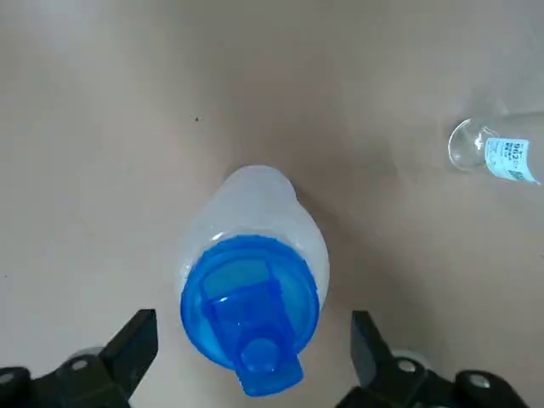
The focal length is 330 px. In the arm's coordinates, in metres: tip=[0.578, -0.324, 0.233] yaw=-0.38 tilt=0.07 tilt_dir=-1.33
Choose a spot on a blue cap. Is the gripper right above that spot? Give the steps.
Blue cap: at (248, 308)
Spot straight below the gripper: (256, 315)
Gap right in the image ≈ -0.002 m
Gap up in the image ≈ 0.013 m
Image right, in the arm's axes = (cos(yaw), sin(yaw)) = (cos(-0.38), sin(-0.38)) = (0.929, -0.371)
Image up, in the arm's axes = (-sin(yaw), cos(yaw)) = (0.371, 0.929)
Move = gap right * image right + gap up * image up = -0.002 * (0.929, -0.371) + 0.013 * (0.371, 0.929) = (0.003, 0.013) m
Target = tip + move = (0.578, -0.324) + (0.003, 0.013) = (0.581, -0.311) m
Distance to move = sqrt(0.003^2 + 0.013^2) = 0.013 m
Lined up (within 0.02 m)? 0.013 < 0.02, so yes
